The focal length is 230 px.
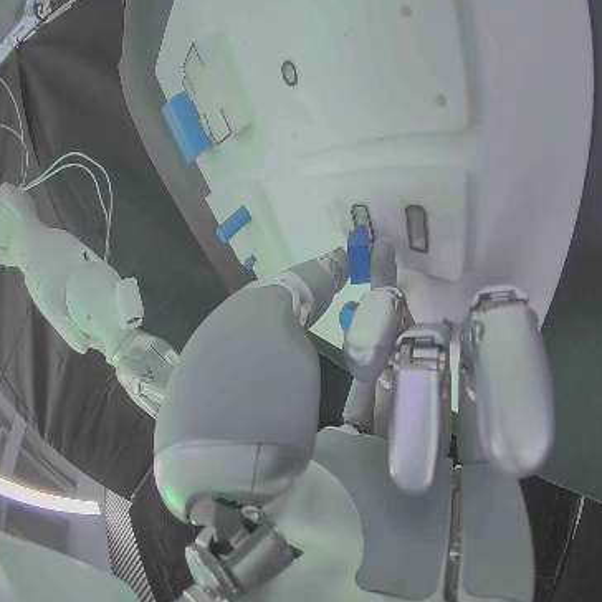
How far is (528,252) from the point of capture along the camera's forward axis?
68 millimetres

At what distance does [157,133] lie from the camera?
369 millimetres

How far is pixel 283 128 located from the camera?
0.136 m

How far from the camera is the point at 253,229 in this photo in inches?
9.98

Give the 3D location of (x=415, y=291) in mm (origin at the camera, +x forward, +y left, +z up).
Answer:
(146, -82, 5)

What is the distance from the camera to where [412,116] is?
0.074m

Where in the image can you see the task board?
(480, 53)

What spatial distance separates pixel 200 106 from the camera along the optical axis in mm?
176

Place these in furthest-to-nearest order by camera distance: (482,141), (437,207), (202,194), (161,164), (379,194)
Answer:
(161,164)
(202,194)
(379,194)
(437,207)
(482,141)

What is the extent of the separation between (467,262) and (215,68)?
201 millimetres

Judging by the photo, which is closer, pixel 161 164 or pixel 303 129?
pixel 303 129

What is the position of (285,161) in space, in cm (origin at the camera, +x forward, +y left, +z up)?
(16.0, 1.4, 8.5)

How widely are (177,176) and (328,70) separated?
457 mm

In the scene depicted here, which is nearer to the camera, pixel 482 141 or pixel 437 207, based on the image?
pixel 482 141

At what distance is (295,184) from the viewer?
169 mm

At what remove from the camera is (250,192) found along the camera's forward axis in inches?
8.29

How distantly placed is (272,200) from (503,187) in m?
0.188

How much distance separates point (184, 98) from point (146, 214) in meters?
0.999
